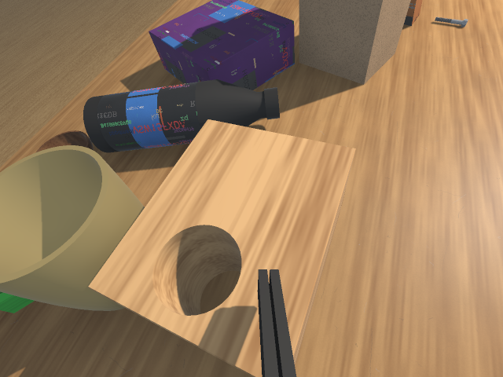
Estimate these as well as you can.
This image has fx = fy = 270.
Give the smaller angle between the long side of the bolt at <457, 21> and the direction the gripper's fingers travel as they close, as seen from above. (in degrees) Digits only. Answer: 38
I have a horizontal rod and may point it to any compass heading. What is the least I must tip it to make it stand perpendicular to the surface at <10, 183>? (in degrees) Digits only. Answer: 0
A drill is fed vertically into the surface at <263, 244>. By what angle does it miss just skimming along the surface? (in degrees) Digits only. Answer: 90
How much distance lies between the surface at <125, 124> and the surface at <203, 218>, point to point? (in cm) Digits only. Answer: 16.7
